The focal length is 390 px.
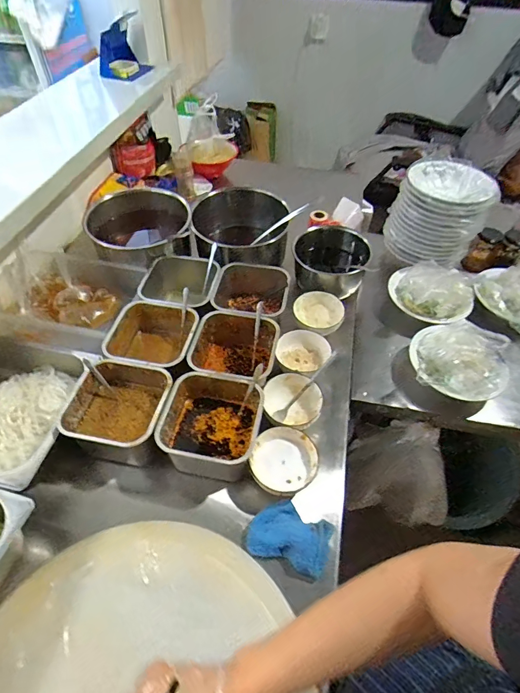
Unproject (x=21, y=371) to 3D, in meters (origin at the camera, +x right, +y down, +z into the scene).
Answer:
(-0.491, 0.051, 0.801)

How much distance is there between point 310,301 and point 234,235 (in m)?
0.272

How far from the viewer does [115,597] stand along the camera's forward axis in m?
0.558

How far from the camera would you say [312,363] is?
84.1 centimetres

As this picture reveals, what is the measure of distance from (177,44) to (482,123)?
178.1cm

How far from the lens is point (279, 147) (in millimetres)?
2628

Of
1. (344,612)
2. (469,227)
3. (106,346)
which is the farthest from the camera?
(469,227)

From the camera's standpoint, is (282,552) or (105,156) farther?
(105,156)

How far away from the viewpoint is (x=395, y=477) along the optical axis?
0.900 meters

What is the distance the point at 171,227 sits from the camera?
3.380 feet

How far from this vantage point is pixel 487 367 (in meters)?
0.739

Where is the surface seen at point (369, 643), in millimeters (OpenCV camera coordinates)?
(98, 266, 349)

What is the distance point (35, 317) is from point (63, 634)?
608 millimetres

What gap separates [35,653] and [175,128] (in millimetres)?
1764

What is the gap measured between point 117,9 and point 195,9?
466 mm

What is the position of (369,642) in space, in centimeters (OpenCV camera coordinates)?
(9.8, 26.6, 35.0)

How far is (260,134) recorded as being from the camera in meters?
2.472

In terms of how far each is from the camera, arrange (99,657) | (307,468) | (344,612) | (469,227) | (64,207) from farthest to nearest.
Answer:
(64,207) > (469,227) > (307,468) > (99,657) > (344,612)

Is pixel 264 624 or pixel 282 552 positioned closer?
pixel 264 624

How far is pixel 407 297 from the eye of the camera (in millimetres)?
910

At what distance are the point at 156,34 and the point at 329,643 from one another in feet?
5.955

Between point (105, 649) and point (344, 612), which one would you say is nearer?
point (344, 612)

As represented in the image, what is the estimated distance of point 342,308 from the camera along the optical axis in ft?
2.942
